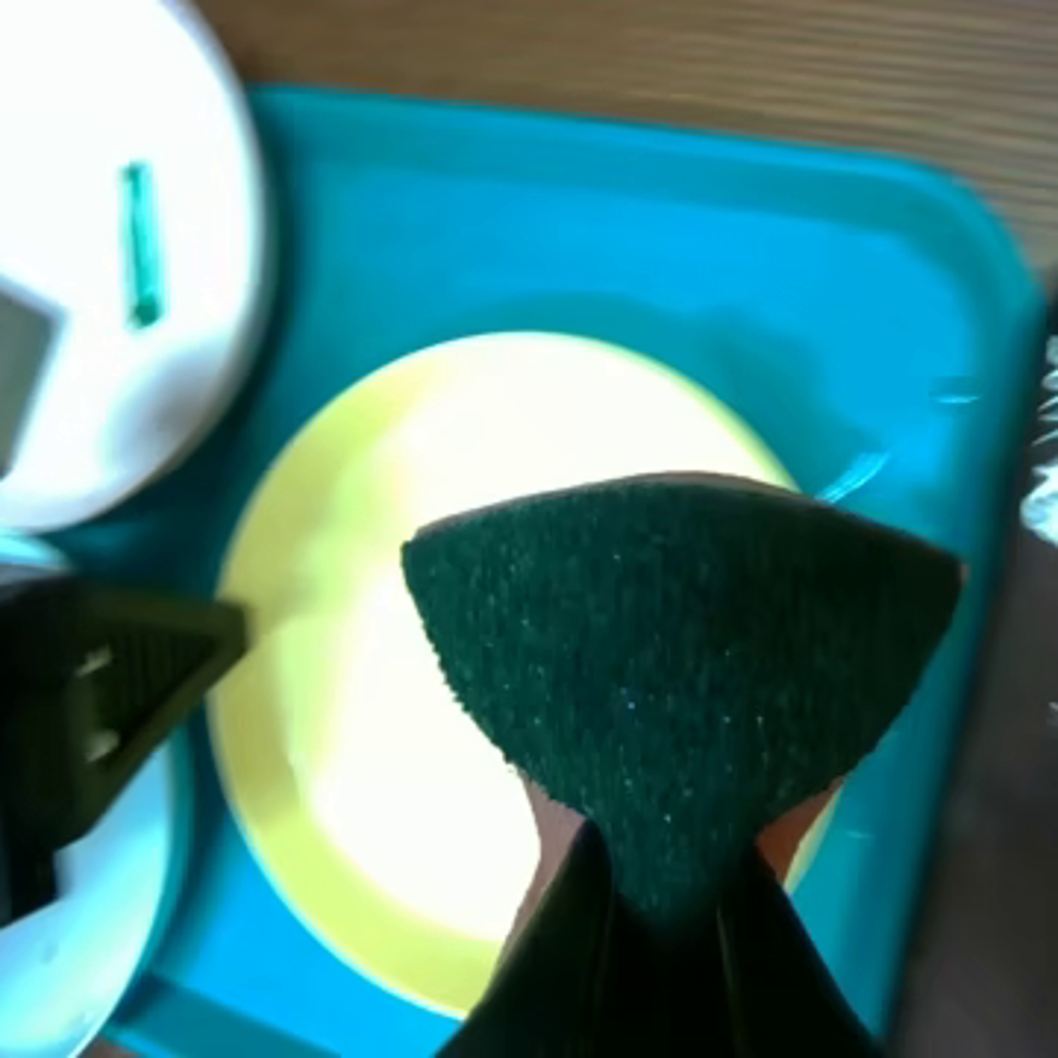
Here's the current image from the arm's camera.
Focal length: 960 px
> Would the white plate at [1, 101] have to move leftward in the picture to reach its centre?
No
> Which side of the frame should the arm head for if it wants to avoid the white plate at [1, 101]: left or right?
Right
